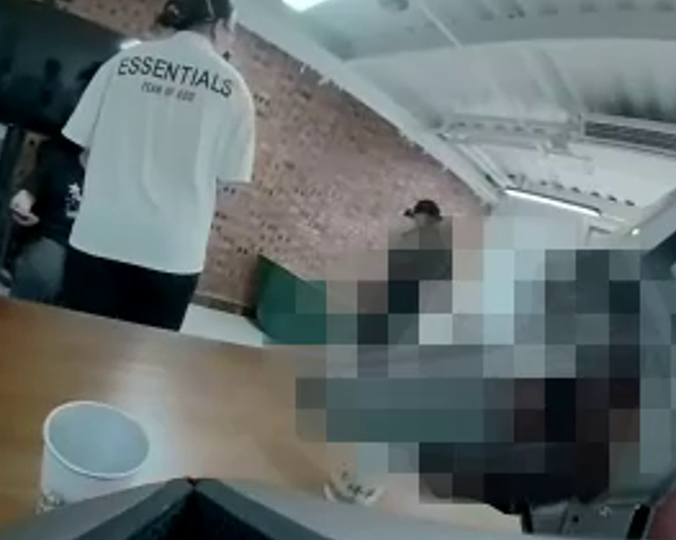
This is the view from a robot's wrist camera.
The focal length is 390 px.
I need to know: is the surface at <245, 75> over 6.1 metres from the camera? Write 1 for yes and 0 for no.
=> 0
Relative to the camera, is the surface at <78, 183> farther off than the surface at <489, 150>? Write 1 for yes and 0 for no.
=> 0
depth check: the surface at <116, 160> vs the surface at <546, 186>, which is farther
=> My answer is the surface at <546, 186>.
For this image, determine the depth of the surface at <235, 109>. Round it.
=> Its depth is about 1.0 metres.
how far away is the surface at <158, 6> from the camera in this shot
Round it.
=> Estimated at 2.4 metres.
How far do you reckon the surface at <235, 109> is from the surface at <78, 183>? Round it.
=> I'd say 0.9 metres.
